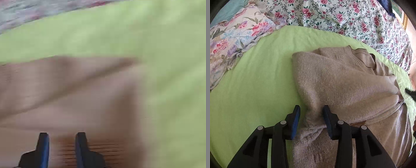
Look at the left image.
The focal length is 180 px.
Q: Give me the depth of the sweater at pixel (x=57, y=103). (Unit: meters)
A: about 0.211 m
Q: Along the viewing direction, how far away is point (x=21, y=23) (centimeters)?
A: about 35.1 cm
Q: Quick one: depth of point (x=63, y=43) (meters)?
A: about 0.296 m
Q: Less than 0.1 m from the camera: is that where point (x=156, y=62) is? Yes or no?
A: no
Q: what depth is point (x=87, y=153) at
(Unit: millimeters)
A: about 92 mm
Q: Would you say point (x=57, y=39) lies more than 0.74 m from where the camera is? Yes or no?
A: no
